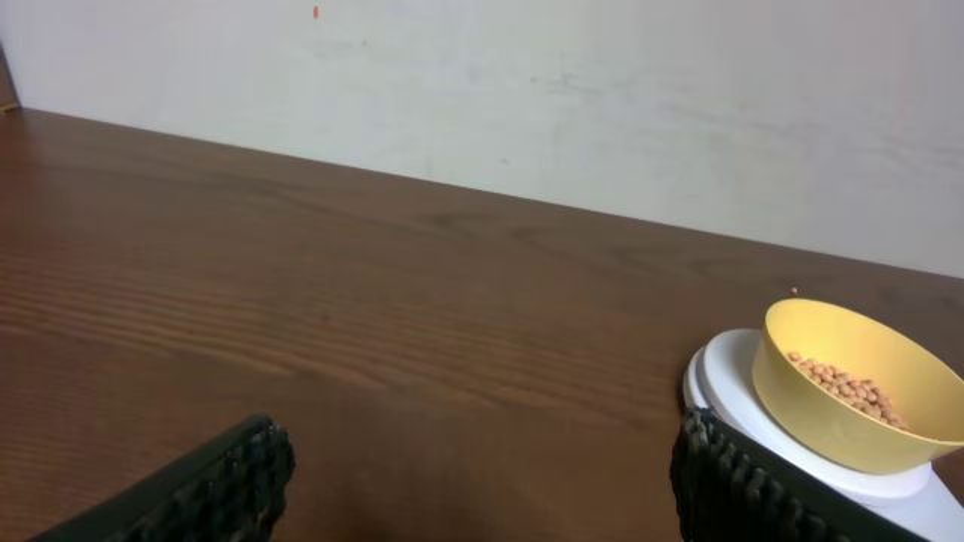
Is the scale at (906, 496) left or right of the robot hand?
right

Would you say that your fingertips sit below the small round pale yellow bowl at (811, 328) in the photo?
yes

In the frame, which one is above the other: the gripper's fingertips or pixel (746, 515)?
the gripper's fingertips

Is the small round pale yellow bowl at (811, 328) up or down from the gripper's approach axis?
down

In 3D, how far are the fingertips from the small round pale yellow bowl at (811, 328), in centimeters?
around 33.9 centimeters

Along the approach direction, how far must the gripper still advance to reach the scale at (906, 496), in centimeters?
around 12.1 centimeters

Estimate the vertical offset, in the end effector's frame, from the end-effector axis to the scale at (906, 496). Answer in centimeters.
16.4 centimeters down

